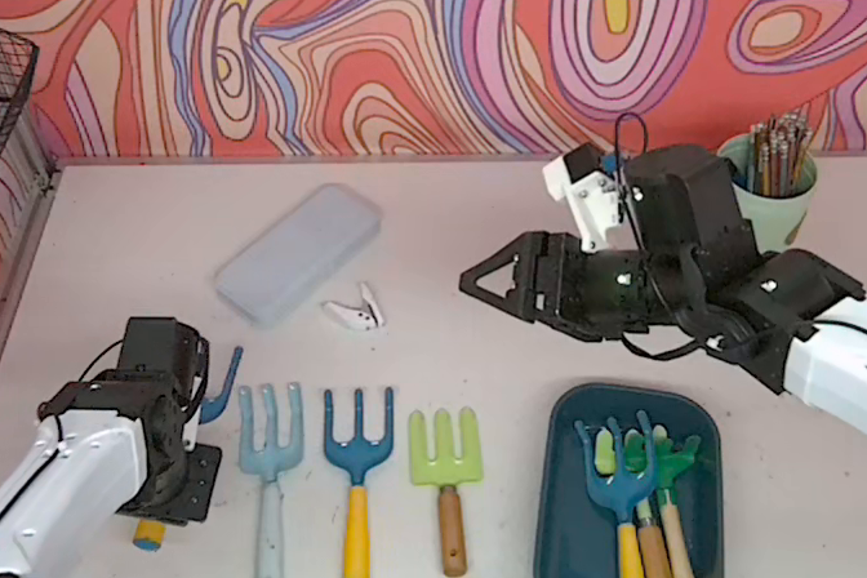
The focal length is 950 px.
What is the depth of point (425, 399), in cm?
100.3
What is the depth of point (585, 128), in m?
1.249
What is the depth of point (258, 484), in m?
0.941
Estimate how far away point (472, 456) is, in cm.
97.0
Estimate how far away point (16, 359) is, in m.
1.056
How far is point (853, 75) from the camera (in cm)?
118.1
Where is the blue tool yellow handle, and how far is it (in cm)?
(622, 490), 92.6 cm
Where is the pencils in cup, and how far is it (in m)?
(779, 143), 0.995 m
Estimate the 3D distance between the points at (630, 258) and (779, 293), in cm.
12.6
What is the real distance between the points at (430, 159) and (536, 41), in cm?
22.5
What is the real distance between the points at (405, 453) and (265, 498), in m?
0.147
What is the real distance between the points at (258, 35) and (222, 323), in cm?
34.6
